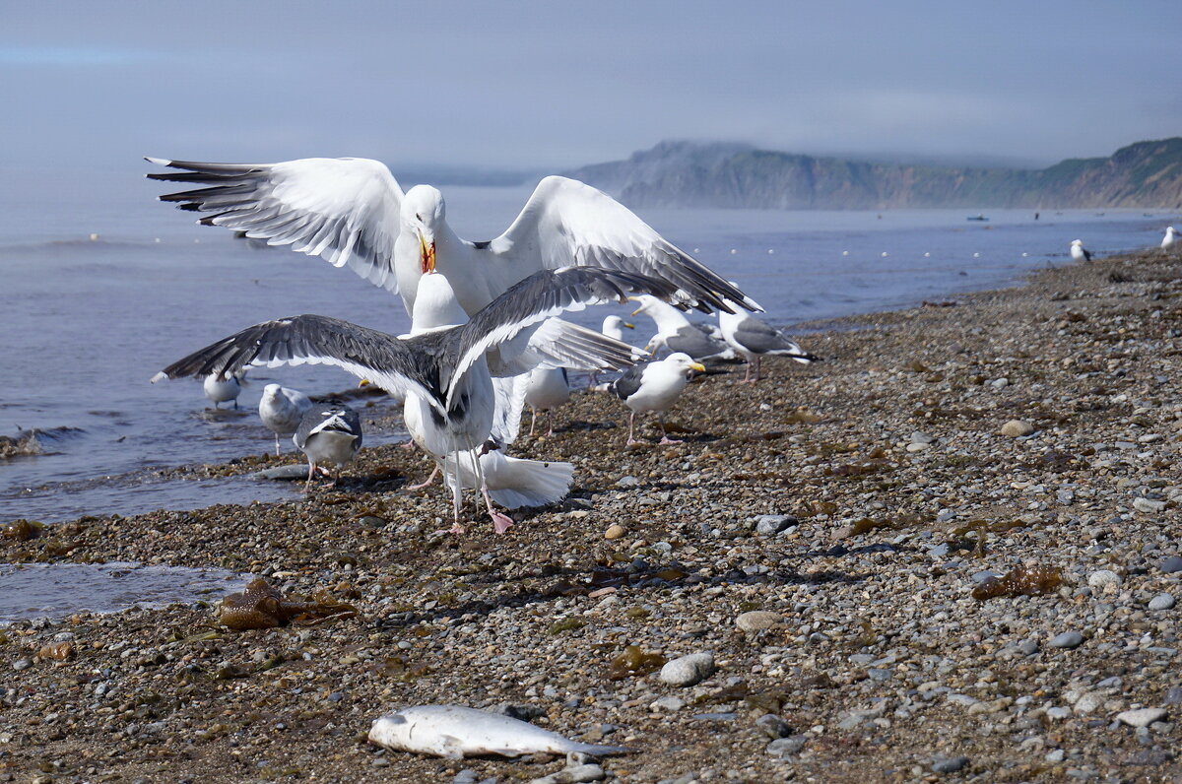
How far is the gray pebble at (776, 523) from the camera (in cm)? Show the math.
Edges: (754, 525), (797, 524)
Actual size ≈ 22.4 cm
Apparent size = √((797 − 754)² + (525 − 524)²) = 43 px
Focal length ≈ 1130 px
Distance = focal length × actual size ÷ apparent size = 1130 × 22.4 ÷ 43 = 588.7 cm
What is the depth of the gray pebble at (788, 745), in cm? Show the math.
Edges: (765, 750), (806, 742)
Actual size ≈ 12.1 cm
Apparent size = √((806 − 765)² + (750 − 742)²) = 42 px
Distance = focal length × actual size ÷ apparent size = 1130 × 12.1 ÷ 42 = 325.5 cm
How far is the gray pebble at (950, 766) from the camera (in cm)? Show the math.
Edges: (931, 767), (968, 762)
Actual size ≈ 10.4 cm
Apparent size = √((968 − 931)² + (767 − 762)²) = 37 px
Distance = focal length × actual size ÷ apparent size = 1130 × 10.4 ÷ 37 = 317.6 cm
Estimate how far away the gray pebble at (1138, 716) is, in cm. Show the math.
Edges: (1115, 718), (1167, 716)
Actual size ≈ 14.5 cm
Apparent size = √((1167 − 1115)² + (718 − 716)²) = 52 px
Distance = focal length × actual size ÷ apparent size = 1130 × 14.5 ÷ 52 = 315.1 cm
